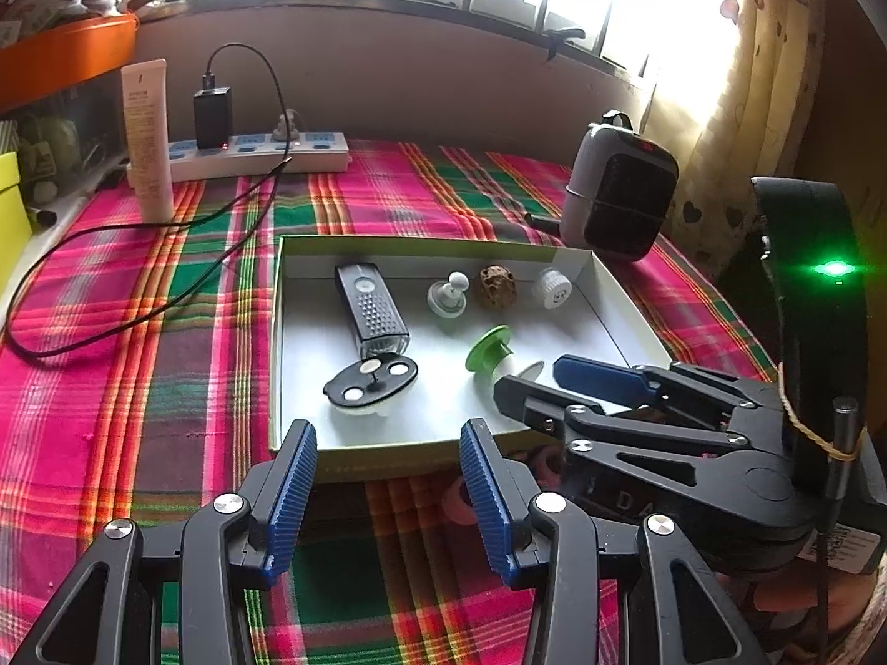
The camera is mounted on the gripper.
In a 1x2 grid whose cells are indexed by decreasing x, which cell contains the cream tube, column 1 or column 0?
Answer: column 1
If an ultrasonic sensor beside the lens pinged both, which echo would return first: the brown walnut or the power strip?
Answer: the brown walnut
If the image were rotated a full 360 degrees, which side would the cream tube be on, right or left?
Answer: left
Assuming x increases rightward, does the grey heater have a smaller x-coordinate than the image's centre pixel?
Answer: no
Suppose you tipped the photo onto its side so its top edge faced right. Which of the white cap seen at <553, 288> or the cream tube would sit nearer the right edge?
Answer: the cream tube
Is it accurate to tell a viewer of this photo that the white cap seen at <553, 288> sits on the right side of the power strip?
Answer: yes
